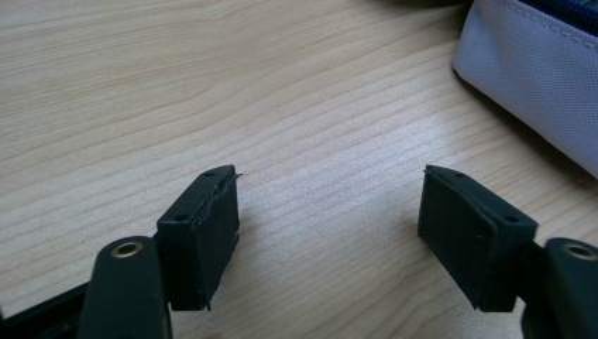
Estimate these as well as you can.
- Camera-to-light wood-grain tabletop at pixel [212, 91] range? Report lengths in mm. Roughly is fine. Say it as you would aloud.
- One hundred thirty-seven millimetres.
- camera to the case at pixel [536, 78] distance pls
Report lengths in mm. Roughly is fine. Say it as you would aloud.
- One hundred twelve millimetres.
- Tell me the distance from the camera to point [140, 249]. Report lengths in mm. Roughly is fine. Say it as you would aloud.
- Sixty-three millimetres.
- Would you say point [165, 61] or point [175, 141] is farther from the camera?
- Point [165, 61].
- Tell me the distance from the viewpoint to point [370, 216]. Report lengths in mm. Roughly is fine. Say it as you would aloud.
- One hundred eight millimetres.
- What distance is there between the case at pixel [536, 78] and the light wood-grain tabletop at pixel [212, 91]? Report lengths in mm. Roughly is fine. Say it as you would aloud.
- One hundred twenty-nine millimetres.
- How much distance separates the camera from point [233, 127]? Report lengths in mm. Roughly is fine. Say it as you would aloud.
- One hundred twenty-seven millimetres.
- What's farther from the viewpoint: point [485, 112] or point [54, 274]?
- Point [485, 112].
